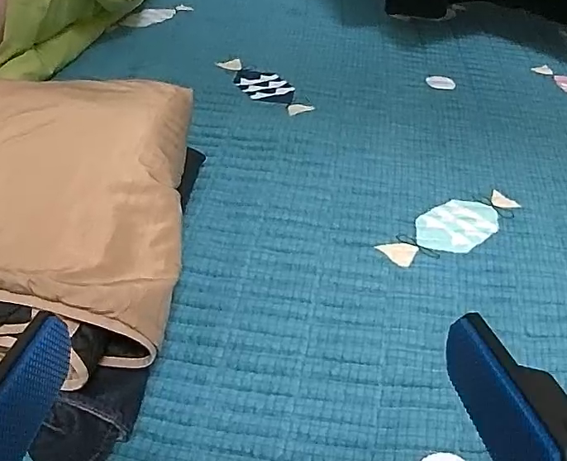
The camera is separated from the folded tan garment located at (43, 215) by 0.335 m.
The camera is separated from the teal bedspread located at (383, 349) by 0.401 m.
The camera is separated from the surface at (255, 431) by 0.351 m.
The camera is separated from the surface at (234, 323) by 0.416 m.
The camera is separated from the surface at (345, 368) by 0.390 m.
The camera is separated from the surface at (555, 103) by 0.665 m.
